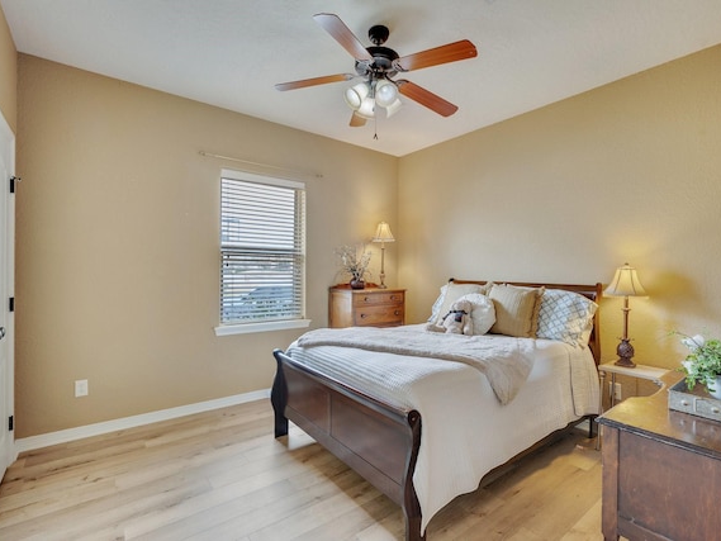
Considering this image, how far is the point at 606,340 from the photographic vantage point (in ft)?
10.1

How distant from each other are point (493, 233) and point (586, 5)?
206 cm

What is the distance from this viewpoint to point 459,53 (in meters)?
1.86

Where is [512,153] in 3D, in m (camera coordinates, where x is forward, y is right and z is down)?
(3.66, 1.50, -1.15)

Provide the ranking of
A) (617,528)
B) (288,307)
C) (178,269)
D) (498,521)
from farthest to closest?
(288,307) > (178,269) > (498,521) > (617,528)

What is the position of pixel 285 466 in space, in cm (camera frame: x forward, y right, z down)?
(237, -49, 128)

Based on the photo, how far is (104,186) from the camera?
2829 millimetres

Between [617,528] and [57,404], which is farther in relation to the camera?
[57,404]

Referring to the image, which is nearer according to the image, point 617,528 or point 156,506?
point 617,528

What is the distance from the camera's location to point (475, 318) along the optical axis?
9.79 feet

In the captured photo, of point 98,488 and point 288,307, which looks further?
point 288,307

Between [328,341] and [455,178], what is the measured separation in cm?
261

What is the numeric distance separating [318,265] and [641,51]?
317 cm

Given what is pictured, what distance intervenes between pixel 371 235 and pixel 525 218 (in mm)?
1757

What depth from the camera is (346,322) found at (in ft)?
12.8

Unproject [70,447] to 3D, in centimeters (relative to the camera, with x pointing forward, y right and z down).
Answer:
(258, -210, 128)

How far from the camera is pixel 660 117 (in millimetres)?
2769

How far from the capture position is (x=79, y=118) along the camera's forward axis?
2.72 m

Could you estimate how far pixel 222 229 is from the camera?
3438mm

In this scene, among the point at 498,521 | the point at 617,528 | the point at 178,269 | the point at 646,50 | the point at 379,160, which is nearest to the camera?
the point at 617,528

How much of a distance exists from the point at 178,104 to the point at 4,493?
9.81ft

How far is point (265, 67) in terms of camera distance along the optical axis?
271cm

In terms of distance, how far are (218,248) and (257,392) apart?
1471 millimetres
